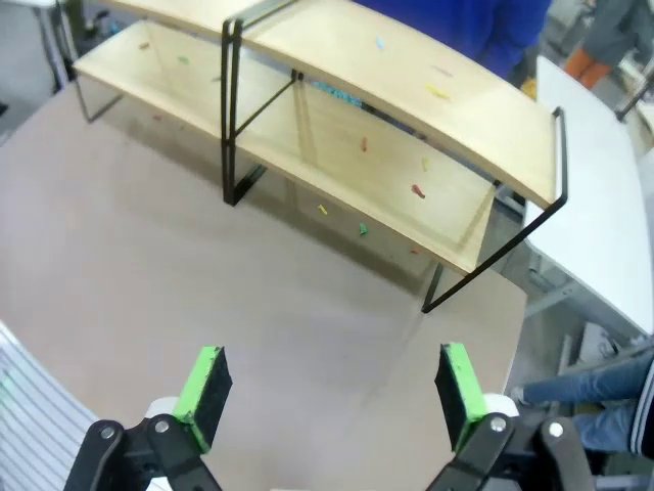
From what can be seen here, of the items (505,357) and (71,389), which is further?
(505,357)

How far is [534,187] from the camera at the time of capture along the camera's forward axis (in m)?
0.351

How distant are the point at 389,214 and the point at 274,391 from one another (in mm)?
313

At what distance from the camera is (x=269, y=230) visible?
649mm

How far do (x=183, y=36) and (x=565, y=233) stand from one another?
3.307ft

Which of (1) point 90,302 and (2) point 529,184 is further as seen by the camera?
(1) point 90,302

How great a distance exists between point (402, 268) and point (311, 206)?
205mm

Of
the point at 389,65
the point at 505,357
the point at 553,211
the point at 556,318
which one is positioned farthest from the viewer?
the point at 556,318

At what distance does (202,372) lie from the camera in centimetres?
11.3

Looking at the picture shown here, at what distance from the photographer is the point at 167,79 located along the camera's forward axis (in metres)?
0.553

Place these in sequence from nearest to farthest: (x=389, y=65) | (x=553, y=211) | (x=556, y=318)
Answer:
1. (x=553, y=211)
2. (x=389, y=65)
3. (x=556, y=318)

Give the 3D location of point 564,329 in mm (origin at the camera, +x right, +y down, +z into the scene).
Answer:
(1302, 421, 1713)

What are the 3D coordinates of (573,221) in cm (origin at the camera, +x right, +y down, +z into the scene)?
(67.2, -8.6, 85.2)

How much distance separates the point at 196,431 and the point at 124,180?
2.192ft

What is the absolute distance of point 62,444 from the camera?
1.346 ft

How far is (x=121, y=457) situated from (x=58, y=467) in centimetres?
55.5

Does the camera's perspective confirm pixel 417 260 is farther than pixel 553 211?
Yes

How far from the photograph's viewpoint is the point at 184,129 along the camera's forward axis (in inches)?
27.93

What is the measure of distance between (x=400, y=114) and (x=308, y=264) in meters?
0.341

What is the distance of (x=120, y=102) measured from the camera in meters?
0.711

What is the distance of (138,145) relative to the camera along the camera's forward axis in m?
0.670

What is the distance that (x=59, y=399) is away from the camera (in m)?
0.440

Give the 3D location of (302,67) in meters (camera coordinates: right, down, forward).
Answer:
(-0.026, -0.198, 0.359)
